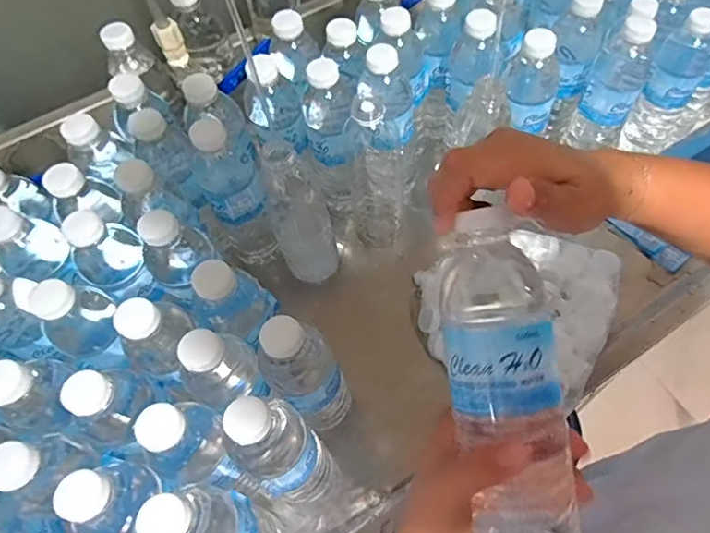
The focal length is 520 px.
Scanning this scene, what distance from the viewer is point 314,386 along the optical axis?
442mm

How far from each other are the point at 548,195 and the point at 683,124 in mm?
622

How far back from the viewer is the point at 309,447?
418 millimetres

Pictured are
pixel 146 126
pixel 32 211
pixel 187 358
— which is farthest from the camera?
pixel 32 211

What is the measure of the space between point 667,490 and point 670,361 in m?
1.26

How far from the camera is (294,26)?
558mm

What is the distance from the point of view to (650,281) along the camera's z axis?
0.58m

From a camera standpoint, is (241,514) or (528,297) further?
(241,514)

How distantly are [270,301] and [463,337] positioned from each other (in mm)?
256

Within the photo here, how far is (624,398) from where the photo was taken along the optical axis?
1388 mm

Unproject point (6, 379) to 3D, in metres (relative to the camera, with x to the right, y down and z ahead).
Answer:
(-0.252, 0.083, 0.391)

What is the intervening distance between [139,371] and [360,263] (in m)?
0.29

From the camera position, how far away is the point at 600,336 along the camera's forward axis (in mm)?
526

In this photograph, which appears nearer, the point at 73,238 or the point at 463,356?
the point at 463,356

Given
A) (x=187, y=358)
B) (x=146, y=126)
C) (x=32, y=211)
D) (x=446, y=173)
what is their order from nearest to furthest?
(x=446, y=173) → (x=187, y=358) → (x=146, y=126) → (x=32, y=211)

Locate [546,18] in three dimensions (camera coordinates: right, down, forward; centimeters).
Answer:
(25.7, -33.1, 68.9)

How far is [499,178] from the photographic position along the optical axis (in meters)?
0.27

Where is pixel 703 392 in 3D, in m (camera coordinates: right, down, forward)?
(0.936, 0.338, 1.310)

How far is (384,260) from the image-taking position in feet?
2.19

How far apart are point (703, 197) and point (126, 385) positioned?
18.47 inches

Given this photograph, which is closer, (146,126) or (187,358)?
(187,358)

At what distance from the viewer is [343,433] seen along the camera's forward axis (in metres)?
0.54

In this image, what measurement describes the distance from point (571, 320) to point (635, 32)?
295 millimetres
